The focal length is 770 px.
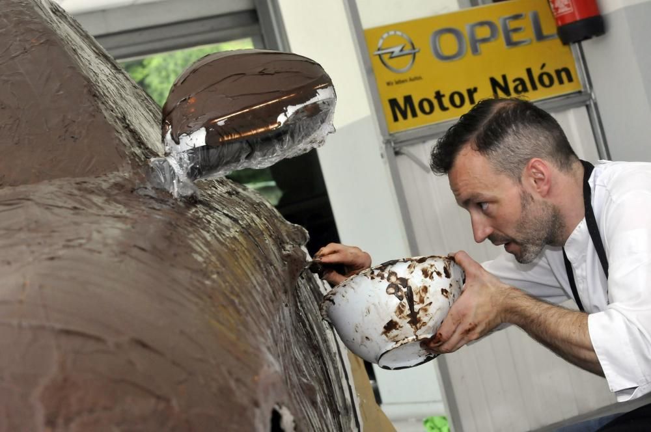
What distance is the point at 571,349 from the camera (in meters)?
2.15

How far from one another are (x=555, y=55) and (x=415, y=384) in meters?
2.71

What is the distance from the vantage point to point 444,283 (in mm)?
1792

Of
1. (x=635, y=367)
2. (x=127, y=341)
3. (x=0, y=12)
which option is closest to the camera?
(x=127, y=341)

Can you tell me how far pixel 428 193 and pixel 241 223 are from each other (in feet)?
11.6

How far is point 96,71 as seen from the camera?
1.38 m

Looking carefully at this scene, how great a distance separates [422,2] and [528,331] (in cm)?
322

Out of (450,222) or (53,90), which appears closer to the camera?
(53,90)

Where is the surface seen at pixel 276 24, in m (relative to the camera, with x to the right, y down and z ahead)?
(-0.41, -1.59, 6.38)

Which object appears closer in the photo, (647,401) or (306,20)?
(647,401)

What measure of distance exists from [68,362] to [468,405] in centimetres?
425

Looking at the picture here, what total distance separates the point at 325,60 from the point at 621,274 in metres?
3.94

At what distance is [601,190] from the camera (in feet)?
8.07

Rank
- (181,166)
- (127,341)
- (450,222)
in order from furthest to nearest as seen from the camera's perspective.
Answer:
(450,222), (181,166), (127,341)

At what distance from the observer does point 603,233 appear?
2.42m

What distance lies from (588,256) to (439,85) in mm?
2325

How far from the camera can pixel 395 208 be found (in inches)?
179

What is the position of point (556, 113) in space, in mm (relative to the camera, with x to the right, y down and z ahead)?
(1498, -666, 4980)

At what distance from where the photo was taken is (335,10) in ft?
18.7

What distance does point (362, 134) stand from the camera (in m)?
5.84

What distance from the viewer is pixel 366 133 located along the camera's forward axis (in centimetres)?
583

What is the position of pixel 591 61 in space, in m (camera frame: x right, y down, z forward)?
(1.73, -1.00, 4.98)
